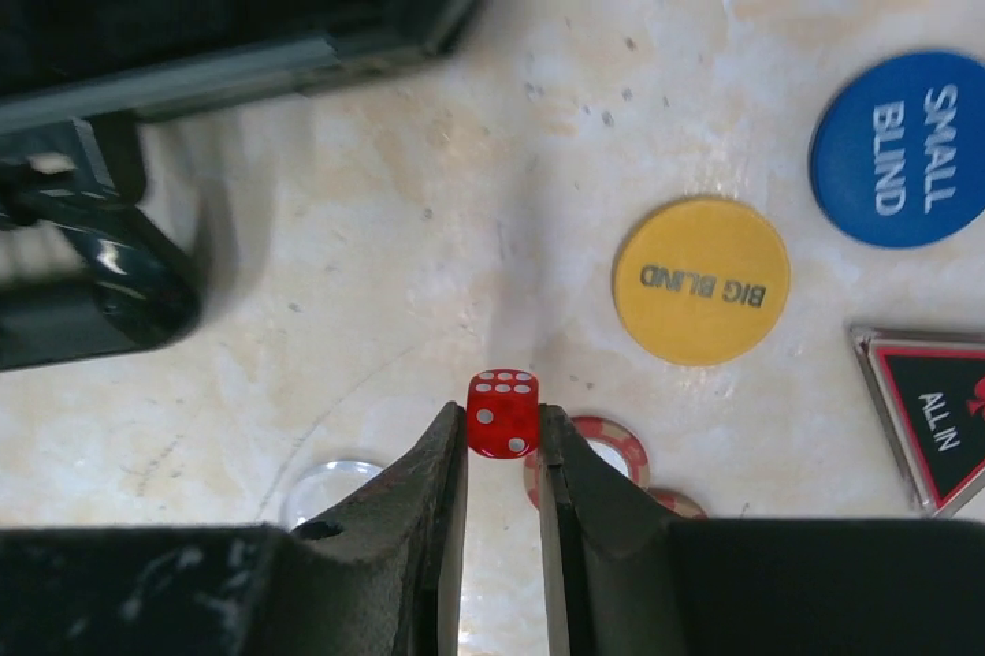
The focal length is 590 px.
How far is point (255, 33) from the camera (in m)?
0.112
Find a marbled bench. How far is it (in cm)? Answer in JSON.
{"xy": [355, 205], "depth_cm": 16.6}
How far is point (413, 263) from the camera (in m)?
0.170
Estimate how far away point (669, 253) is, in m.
0.161
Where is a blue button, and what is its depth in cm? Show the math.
Location: (913, 148)
Edges: (870, 68), (959, 230)
Size in pixels = √((959 − 870)² + (230 − 68)²) = 185 px
Physical size ≈ 4.9 cm
Depth = focal length × physical size / size in pixels = 590 × 4.9 / 185 = 15.6 cm
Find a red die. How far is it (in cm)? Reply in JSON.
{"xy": [502, 414], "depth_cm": 14.2}
